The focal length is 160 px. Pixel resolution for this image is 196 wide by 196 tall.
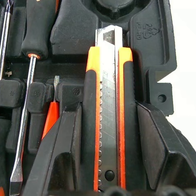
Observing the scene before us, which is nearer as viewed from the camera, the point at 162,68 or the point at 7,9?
the point at 162,68

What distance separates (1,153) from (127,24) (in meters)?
0.126

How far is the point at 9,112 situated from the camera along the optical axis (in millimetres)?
116

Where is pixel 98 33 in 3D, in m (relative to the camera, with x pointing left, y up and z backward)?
(0.000, 0.045, -0.113)

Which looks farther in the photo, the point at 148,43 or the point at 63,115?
the point at 148,43

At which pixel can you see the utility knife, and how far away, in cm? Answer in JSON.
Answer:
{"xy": [108, 110], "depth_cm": 9.1}

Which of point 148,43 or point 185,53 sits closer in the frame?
point 148,43

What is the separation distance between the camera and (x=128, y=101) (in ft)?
0.293

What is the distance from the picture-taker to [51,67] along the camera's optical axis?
0.131 meters

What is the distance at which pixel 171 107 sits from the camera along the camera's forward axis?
9.8 cm

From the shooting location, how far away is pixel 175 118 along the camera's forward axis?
12.6 cm

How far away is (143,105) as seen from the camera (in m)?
0.084

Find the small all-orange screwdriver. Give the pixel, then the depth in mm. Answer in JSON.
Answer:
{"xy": [50, 118], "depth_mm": 107}

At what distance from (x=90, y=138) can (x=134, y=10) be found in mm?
111

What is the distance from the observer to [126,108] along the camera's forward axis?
0.088m

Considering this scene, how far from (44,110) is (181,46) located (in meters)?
0.121

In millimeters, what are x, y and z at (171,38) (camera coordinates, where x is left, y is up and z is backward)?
(-48, 39, -106)

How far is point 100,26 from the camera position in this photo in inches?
4.68
